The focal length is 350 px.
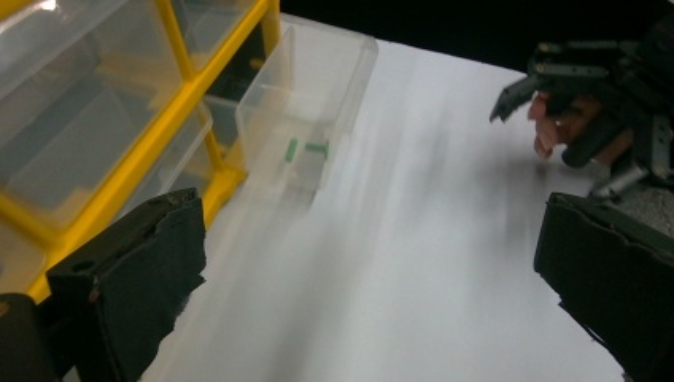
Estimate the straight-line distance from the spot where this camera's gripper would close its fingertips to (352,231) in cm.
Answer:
19.2

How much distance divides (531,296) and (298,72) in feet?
0.954

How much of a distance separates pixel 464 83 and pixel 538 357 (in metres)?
0.313

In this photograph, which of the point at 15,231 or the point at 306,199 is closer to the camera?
the point at 15,231

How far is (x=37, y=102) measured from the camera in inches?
5.16

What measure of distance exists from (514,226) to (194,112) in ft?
0.940

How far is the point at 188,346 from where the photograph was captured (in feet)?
0.794

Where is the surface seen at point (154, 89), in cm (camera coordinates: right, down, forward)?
(-10.3, -5.7, 19.3)

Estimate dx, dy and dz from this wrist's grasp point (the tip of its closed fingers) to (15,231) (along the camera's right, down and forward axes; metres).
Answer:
(-0.136, 0.008, 0.021)

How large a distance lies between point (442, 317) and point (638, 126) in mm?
192

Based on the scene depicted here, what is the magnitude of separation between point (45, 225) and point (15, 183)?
2.4cm

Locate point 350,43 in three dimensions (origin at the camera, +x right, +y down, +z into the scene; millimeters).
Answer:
(12, -129, 301)

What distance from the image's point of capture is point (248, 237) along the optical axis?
0.959ft

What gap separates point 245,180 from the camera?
32.4 centimetres

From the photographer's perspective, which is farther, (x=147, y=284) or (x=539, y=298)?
(x=539, y=298)

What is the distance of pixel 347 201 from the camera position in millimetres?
321

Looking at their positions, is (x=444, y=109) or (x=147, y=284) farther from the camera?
(x=444, y=109)

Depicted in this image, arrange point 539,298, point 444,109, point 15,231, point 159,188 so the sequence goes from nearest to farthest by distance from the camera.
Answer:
point 15,231, point 159,188, point 539,298, point 444,109

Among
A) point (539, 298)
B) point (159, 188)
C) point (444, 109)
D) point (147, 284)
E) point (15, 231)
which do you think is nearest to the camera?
point (147, 284)

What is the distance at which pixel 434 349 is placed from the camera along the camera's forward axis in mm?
254

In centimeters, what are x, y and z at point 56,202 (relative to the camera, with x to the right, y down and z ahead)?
(-12.3, 0.5, 15.0)

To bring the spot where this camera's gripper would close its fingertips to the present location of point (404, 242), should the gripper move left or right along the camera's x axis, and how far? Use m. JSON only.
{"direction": "right", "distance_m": 0.049}

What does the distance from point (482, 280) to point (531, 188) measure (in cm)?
12.2

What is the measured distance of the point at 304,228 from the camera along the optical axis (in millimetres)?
302

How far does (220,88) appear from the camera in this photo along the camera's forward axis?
25.8cm

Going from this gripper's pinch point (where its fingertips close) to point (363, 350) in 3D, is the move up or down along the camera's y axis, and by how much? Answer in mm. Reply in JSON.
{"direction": "down", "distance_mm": 108}

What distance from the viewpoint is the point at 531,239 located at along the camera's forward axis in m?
0.313
